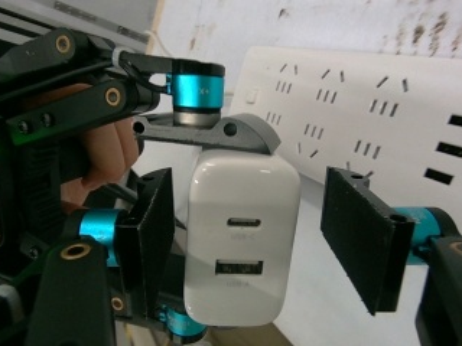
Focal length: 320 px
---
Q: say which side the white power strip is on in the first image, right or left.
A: right
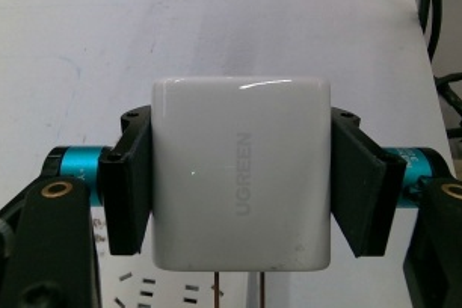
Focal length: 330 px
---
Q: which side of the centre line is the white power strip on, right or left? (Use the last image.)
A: left
